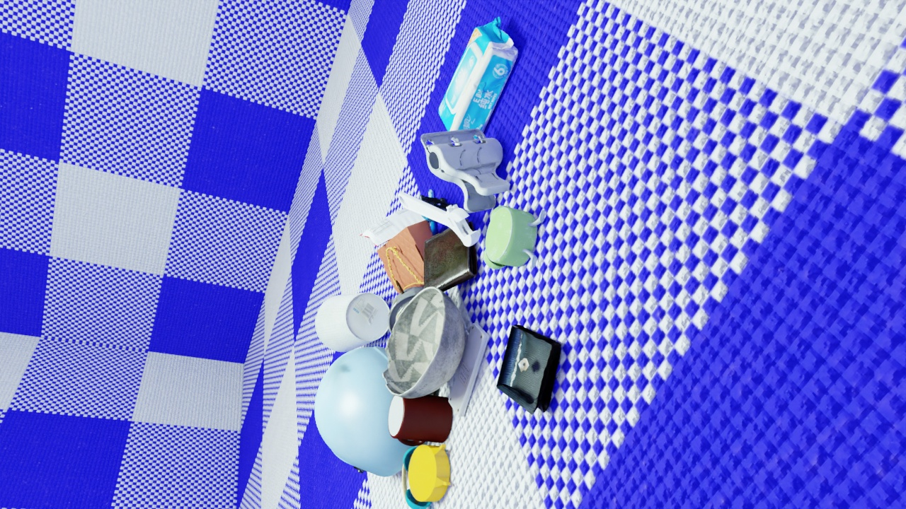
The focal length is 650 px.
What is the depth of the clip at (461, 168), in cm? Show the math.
Opposite edges: (425, 158), (502, 158)
Real size across the view ≈ 12.1 cm
Apparent size = 502 - 425 = 77 px
Depth = focal length × real size / apparent size = 650 × 12.1 / 77 = 102.1 cm
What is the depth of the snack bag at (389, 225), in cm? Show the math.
Opposite edges: (361, 235), (425, 219)
Real size across the view ≈ 13.5 cm
Apparent size = √((425 - 361)² + (235 - 219)²) = 66 px
Depth = focal length × real size / apparent size = 650 × 13.5 / 66 = 133.0 cm
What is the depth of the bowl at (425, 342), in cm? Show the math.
Opposite edges: (444, 292), (407, 398)
Real size across the view ≈ 17.7 cm
Apparent size = √((444 - 407)² + (398 - 292)²) = 112 px
Depth = focal length × real size / apparent size = 650 × 17.7 / 112 = 102.7 cm
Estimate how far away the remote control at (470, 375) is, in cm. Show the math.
Opposite edges: (482, 329), (453, 412)
Real size across the view ≈ 13.4 cm
Apparent size = √((482 - 453)² + (412 - 329)²) = 88 px
Depth = focal length × real size / apparent size = 650 × 13.4 / 88 = 99.0 cm
